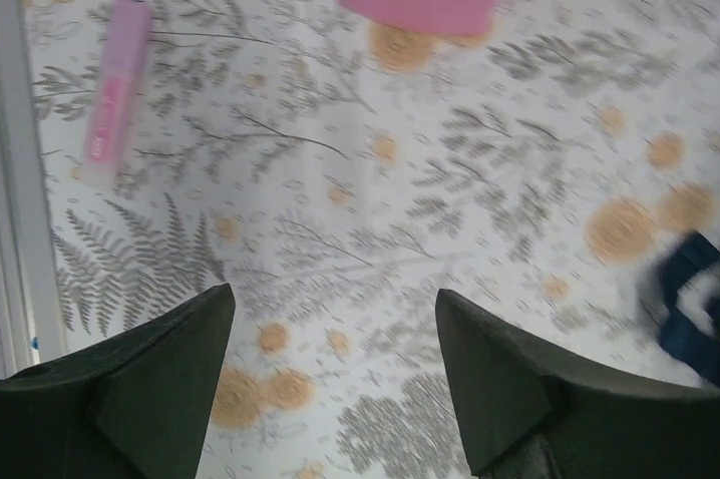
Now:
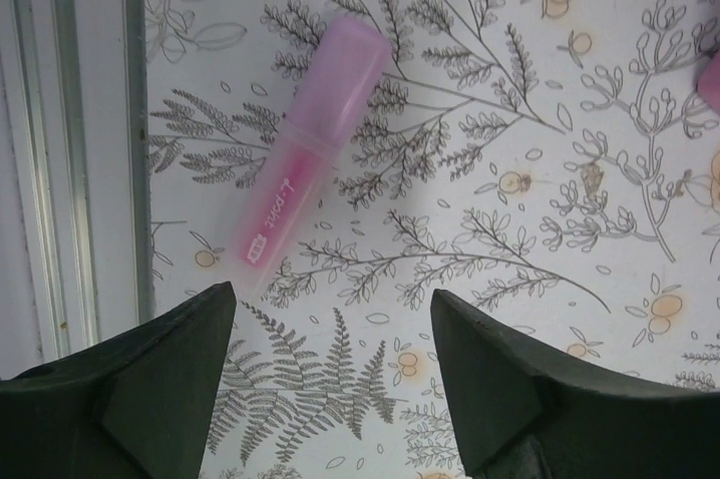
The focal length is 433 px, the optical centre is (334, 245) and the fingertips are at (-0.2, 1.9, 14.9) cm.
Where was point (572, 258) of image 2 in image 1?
[306, 123]
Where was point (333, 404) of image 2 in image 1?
[181, 273]
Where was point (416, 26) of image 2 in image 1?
[171, 2]
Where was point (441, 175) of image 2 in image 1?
[208, 86]
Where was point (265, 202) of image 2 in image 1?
[96, 114]
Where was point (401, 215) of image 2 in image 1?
[190, 117]
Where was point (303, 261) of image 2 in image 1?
[138, 161]
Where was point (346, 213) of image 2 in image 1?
[157, 123]
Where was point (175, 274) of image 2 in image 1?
[61, 188]
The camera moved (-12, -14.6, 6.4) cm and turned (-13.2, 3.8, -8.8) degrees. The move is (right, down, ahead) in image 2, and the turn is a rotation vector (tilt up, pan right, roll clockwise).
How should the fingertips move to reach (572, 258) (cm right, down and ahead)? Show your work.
In image 1: (306, 123)
Lens distortion: small
With the camera's turn undone = (306, 123) rotated by (13.2, -3.8, 8.8) degrees = (302, -1)
Disparity in x = 302 - 572 = -270 px
Pixels from centre = 302 - 334 = -32 px
Depth = (focal length * move right - pixels from centre * move ahead) / disparity = (433 * (-12) - (-32) * 6.4) / (-270) = (-5196 - (-204.8)) / (-270) = -4991.2 / (-270) = 18.5 cm
Right of the camera = (x - centre x) * depth / focal length = (572 - 334) * 18.5 / 433 = 10.2 cm
Down from the camera = (y - centre y) * depth / focal length = (258 - 245) * 18.5 / 433 = 0.6 cm
From the fingertips = (right, down, depth) - fingertips = (10.2, 0.6, 18.5) - (-0.2, 1.9, 14.9) = (10.4, -1.3, 3.6) cm
Between the fingers? no
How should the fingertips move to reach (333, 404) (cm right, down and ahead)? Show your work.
In image 1: (181, 273)
Lens distortion: small
With the camera's turn undone = (181, 273) rotated by (13.2, -3.8, 8.8) degrees = (150, 145)
Disparity in y = 145 - 404 = -259 px
Pixels from centre = 145 - 245 = -100 px
Depth = (focal length * move down - pixels from centre * move ahead) / disparity = (433 * (-14.6) - (-100) * 6.4) / (-259) = (-6321.8 - (-640)) / (-259) = -5681.8 / (-259) = 21.9 cm
Right of the camera = (x - centre x) * depth / focal length = (333 - 334) * 21.9 / 433 = -0.1 cm
Down from the camera = (y - centre y) * depth / focal length = (404 - 245) * 21.9 / 433 = 8.0 cm
From the fingertips = (right, down, depth) - fingertips = (-0.1, 8.0, 21.9) - (-0.2, 1.9, 14.9) = (0.1, 6.1, 7.0) cm
Between the fingers? no
